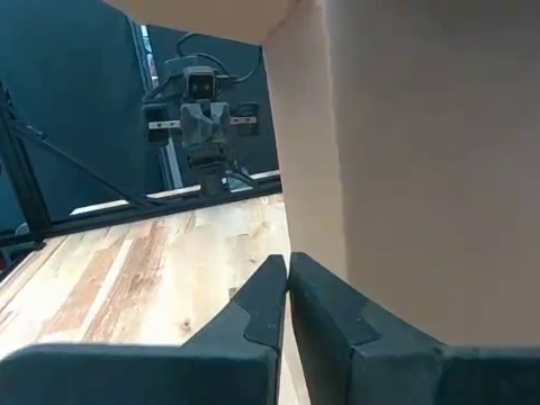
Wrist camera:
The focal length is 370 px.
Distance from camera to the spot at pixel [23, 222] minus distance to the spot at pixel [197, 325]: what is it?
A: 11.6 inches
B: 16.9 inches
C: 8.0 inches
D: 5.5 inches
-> A
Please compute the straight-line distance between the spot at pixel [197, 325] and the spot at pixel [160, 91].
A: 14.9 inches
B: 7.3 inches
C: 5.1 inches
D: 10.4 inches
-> A
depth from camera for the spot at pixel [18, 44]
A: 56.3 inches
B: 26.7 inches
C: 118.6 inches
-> B
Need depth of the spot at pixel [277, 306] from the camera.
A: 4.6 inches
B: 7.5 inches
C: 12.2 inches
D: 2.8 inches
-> D
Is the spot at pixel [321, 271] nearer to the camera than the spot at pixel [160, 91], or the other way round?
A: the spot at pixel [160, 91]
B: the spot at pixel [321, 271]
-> B
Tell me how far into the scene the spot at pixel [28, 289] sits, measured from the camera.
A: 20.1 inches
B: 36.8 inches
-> A
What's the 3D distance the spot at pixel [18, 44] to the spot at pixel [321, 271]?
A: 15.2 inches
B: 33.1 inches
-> B
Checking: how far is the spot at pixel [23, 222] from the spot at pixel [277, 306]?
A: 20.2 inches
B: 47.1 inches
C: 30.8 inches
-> C
